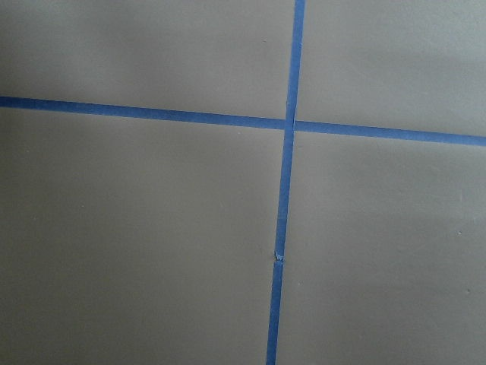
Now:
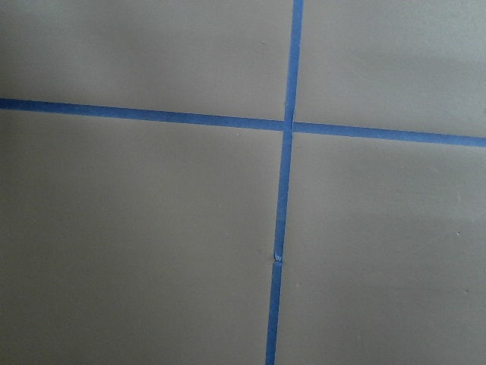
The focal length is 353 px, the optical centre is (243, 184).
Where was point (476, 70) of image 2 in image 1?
[478, 69]
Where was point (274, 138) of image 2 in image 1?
[275, 137]
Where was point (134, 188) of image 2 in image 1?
[134, 187]
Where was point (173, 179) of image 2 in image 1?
[174, 178]
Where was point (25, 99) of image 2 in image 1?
[26, 98]
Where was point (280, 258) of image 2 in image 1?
[281, 257]
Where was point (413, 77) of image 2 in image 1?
[415, 75]
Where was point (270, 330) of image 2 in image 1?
[271, 329]
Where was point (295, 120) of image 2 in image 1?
[296, 119]
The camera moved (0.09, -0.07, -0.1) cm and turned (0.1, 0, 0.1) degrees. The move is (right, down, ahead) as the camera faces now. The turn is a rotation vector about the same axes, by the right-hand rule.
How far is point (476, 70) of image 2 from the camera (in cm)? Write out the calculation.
Match in image 1: (478, 69)
Lens distortion: small
Without the rotation = (478, 69) rotated by (-0.1, 0, -0.1) degrees = (478, 69)
Parallax in x = 478 - 476 = 2 px, too small to triangulate
Depth by eye ≈ 36.5 cm
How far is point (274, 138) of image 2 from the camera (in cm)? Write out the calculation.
Match in image 1: (275, 137)
Lens distortion: small
Without the rotation = (275, 137) rotated by (-0.1, 0, -0.1) degrees = (275, 138)
Parallax in x = 275 - 274 = 1 px, too small to triangulate
Depth by eye ≈ 35.6 cm
